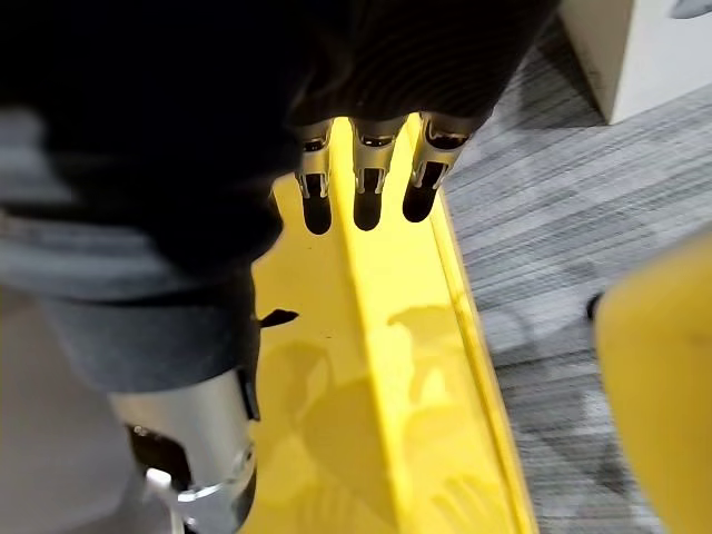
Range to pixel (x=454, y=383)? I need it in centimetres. 37.9 centimeters
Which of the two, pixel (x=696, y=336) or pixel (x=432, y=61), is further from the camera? pixel (x=696, y=336)
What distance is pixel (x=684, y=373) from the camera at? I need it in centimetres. 14.9 centimeters
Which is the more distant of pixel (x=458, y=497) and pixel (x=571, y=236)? pixel (x=571, y=236)
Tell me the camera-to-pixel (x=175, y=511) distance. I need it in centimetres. 6.9 centimeters
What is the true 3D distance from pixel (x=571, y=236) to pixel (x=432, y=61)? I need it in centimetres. 55.8 centimeters
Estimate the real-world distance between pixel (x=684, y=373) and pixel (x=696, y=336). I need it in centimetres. 2.0 centimeters
